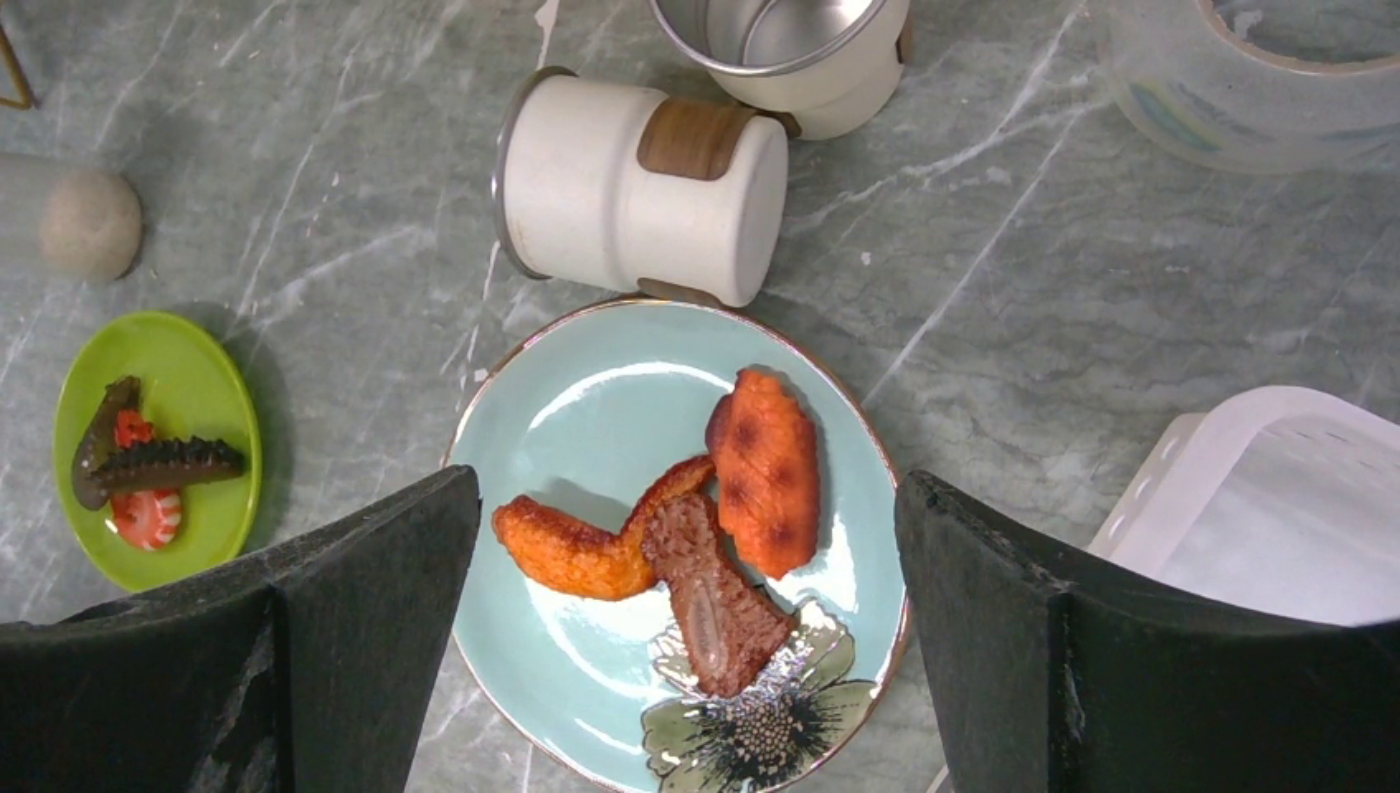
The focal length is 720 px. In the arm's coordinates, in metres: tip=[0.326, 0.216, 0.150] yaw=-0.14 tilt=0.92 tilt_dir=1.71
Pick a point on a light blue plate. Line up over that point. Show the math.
Light blue plate: at (590, 408)
Going straight down, the gripper lands at: (806, 447)
Error right in the image ~ -0.094 m
Error up in the image ~ 0.013 m
Image right, in the arm's axes = (cos(yaw), sin(yaw)) = (cos(-0.14), sin(-0.14)) = (0.990, -0.140)
Image up, in the arm's axes = (-sin(yaw), cos(yaw)) = (0.140, 0.990)
Move = error right * image right + error up * image up = -0.094 * (0.990, -0.140) + 0.013 * (0.140, 0.990) = (-0.091, 0.026) m
Goal = tip + move = (0.326, 0.216) + (-0.091, 0.026) = (0.235, 0.242) m
Distance to move = sqrt((-0.091)**2 + 0.026**2) = 0.095 m
Lined up to begin with (within 0.02 m)? 0.095 >= 0.02, so no
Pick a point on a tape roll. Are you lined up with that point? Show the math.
Tape roll: at (1252, 111)
Going straight down, the gripper lands at: (806, 447)
Error right in the image ~ 0.131 m
Error up in the image ~ 0.098 m
Image right, in the arm's axes = (cos(yaw), sin(yaw)) = (cos(-0.14), sin(-0.14)) = (0.990, -0.140)
Image up, in the arm's axes = (-sin(yaw), cos(yaw)) = (0.140, 0.990)
Move = error right * image right + error up * image up = 0.131 * (0.990, -0.140) + 0.098 * (0.140, 0.990) = (0.143, 0.079) m
Goal = tip + move = (0.326, 0.216) + (0.143, 0.079) = (0.469, 0.295) m
Distance to move = sqrt(0.143**2 + 0.079**2) = 0.163 m
Lined up (within 0.02 m)? 0.163 >= 0.02, so no
